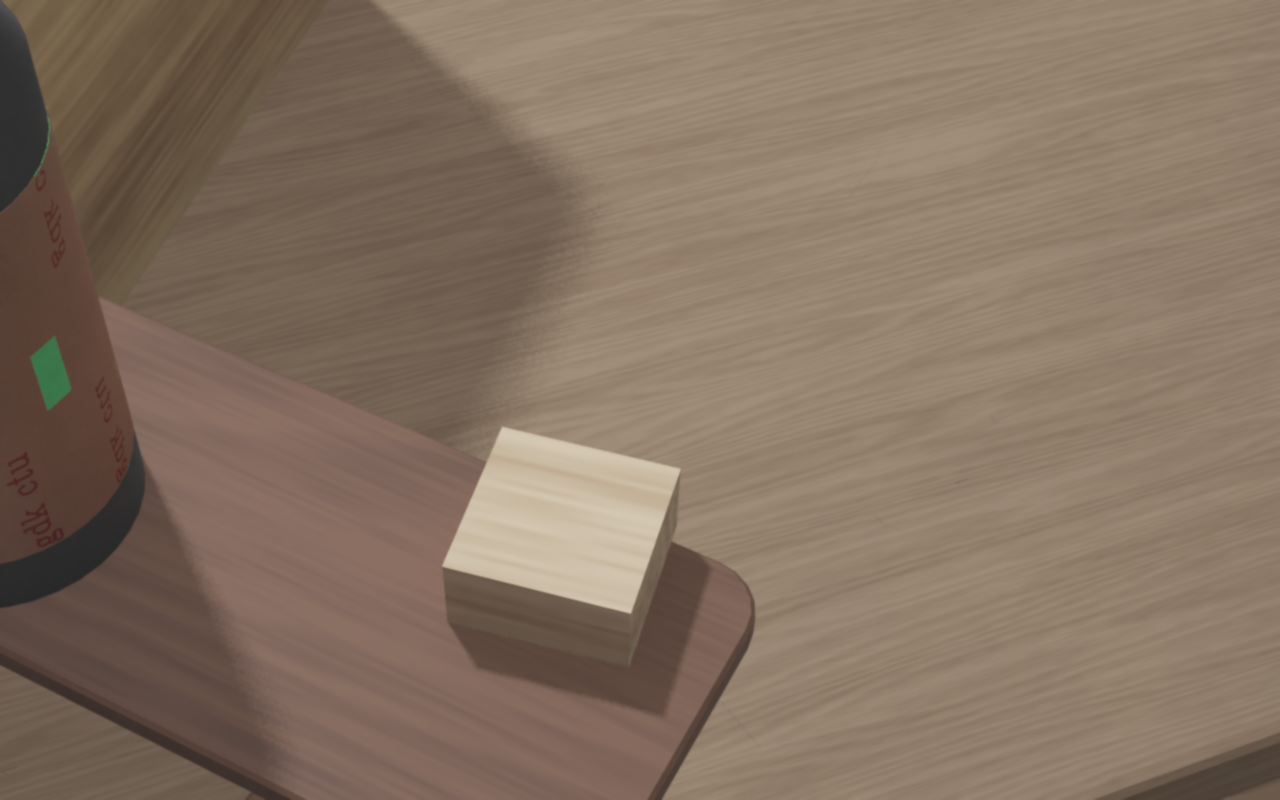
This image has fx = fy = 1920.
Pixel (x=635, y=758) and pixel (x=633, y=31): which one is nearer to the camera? Pixel (x=635, y=758) is closer.
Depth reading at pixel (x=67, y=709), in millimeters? Close to 551 mm.
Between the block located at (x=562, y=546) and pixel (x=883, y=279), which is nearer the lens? It looks like the block located at (x=562, y=546) is nearer.
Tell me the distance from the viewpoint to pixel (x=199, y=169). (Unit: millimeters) Roughly 687 mm.
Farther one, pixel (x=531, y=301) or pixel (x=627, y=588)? Pixel (x=531, y=301) is further away.
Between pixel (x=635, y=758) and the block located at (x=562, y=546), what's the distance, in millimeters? 45 mm
